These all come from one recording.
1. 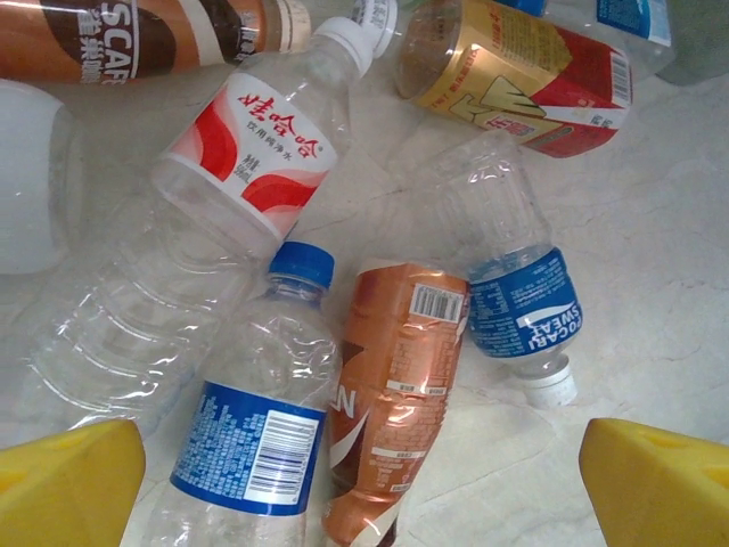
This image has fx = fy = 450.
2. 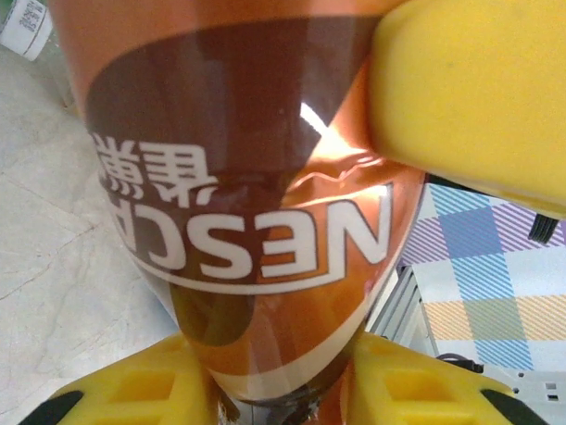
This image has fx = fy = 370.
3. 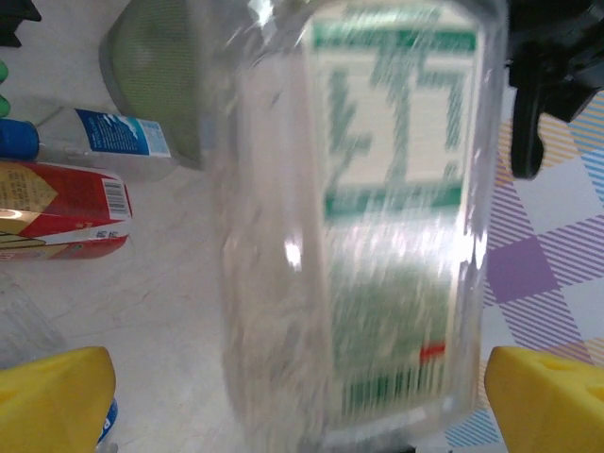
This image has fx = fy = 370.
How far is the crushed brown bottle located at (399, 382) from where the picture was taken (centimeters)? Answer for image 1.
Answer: 19.8 centimeters
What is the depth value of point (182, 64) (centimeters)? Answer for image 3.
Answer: 36.6 centimeters
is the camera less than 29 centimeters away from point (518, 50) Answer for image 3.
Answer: Yes
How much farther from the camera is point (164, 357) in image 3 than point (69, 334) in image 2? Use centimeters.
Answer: 13.5 centimeters
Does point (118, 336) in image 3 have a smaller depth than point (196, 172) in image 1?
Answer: No
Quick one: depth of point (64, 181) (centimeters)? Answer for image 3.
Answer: 25.8 centimeters
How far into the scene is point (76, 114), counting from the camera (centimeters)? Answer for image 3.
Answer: 30.1 centimeters
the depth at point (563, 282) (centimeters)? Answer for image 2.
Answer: 60.5 centimeters
